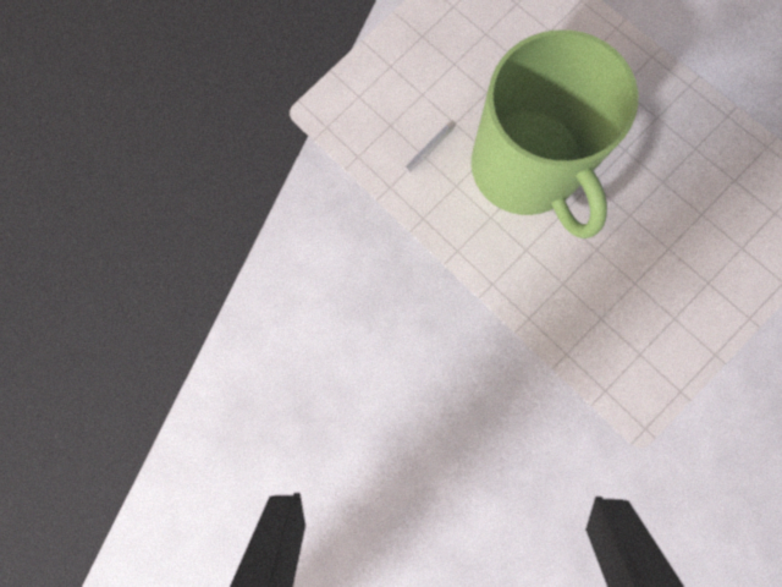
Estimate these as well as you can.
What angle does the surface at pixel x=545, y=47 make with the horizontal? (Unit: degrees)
90 degrees
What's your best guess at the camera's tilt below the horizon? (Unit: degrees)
81 degrees
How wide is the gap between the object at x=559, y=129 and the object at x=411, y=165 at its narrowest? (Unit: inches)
0.9 inches
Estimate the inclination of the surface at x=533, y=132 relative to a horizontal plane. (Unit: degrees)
0 degrees
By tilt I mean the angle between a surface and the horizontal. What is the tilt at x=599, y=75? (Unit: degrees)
90 degrees
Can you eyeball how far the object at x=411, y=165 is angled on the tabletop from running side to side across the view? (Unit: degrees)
46 degrees
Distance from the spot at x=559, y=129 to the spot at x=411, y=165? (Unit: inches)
4.8 inches
